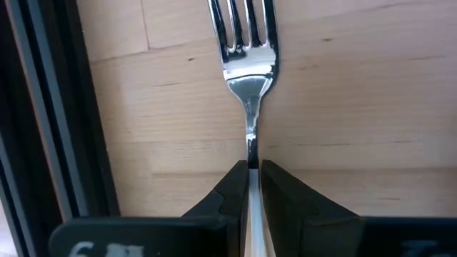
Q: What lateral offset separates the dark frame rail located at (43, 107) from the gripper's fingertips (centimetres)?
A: left 10.6 centimetres
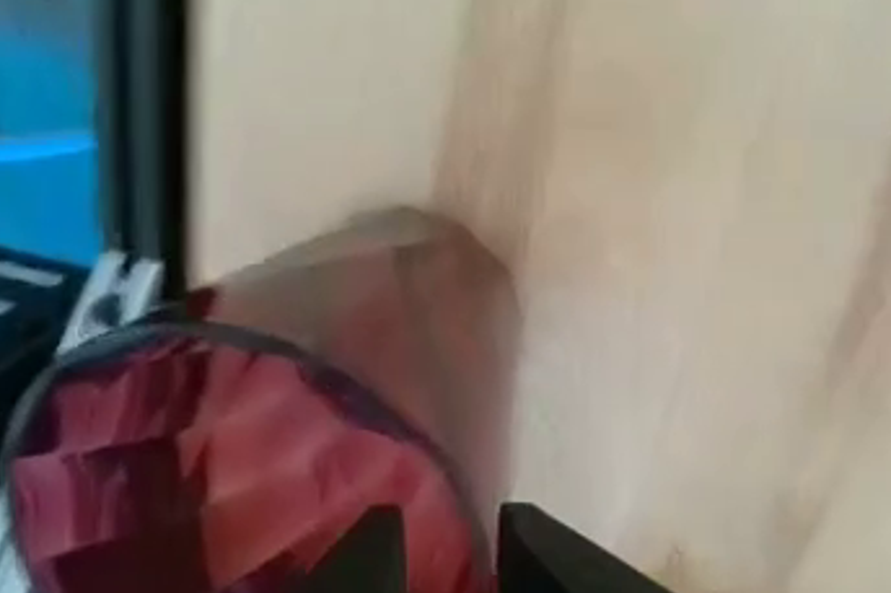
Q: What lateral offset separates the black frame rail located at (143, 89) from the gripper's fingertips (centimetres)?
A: left 7.6 centimetres
